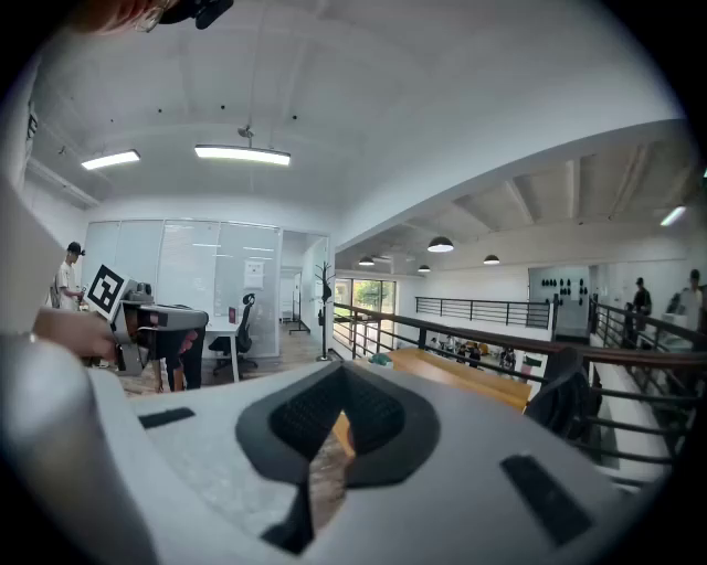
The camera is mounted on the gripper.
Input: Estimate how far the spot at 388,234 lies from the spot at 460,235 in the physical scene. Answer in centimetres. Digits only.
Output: 268.4
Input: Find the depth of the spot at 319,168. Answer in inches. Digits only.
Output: 108.3
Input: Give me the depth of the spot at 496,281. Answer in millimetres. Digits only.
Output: 4765
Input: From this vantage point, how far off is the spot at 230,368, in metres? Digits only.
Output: 1.992
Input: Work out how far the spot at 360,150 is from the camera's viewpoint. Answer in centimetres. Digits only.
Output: 226.3
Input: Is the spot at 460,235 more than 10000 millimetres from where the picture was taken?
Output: Nope
